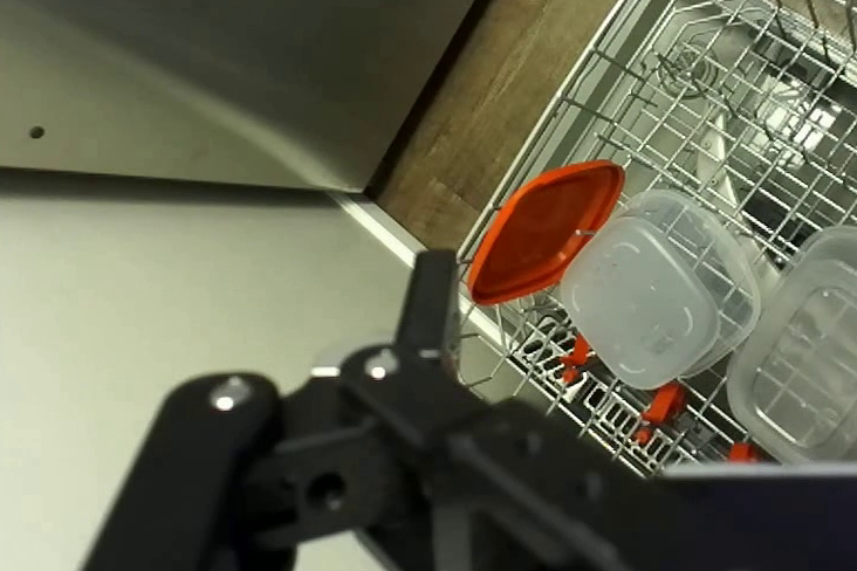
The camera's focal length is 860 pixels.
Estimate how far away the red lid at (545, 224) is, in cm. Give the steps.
Physical size ≈ 17.6 cm
Edge pixels: (482, 305), (595, 161)
Apparent size = √((595 - 482)² + (305 - 161)²) = 183 px
Distance from the camera = focal length · physical size / apparent size = 860 · 17.6 / 183 = 82.7 cm
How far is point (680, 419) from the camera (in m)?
0.823
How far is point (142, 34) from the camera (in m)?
0.929
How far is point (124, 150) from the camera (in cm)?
100.0
